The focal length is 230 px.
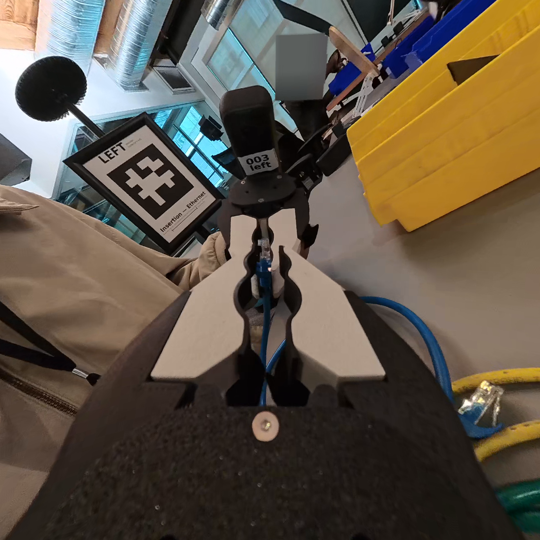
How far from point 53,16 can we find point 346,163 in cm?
326.0

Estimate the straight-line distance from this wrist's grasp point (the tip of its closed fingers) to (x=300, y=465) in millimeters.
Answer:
121

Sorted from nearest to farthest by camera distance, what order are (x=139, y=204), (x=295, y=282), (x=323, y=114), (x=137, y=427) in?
(x=137, y=427)
(x=295, y=282)
(x=139, y=204)
(x=323, y=114)

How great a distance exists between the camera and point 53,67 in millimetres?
1192

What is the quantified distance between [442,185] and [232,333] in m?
0.240

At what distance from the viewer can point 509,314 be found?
0.453 feet

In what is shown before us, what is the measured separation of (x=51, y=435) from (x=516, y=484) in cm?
33.2

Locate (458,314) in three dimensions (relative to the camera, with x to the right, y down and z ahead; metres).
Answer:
(0.132, 0.031, 0.158)

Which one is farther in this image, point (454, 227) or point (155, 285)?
point (155, 285)

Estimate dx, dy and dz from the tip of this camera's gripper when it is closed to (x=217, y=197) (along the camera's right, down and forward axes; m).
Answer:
(-0.160, -0.207, 0.546)

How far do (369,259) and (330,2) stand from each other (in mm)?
5298

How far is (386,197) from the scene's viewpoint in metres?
0.224

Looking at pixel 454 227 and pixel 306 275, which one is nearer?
pixel 306 275

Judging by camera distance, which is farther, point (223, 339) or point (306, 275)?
point (306, 275)

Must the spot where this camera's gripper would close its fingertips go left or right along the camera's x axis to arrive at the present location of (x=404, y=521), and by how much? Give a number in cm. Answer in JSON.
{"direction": "right", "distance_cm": 2.3}

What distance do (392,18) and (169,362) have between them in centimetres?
237.7

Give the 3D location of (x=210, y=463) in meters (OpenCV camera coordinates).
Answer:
(-0.012, 0.038, 0.044)

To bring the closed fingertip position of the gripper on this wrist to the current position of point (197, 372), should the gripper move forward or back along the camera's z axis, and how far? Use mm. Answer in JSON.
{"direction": "back", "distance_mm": 88}

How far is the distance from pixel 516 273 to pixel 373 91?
1696 mm

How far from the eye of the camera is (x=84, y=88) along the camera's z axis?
143.7 centimetres

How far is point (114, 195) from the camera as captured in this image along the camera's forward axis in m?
0.574

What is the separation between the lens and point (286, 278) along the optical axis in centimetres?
10.4

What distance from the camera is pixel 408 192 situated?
8.60 inches

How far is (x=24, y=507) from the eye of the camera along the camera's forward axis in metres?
0.165

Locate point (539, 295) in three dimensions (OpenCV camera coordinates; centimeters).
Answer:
(16.0, 1.5, 13.4)

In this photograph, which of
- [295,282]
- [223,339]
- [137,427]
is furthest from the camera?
[295,282]

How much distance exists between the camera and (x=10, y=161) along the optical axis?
2.455 m
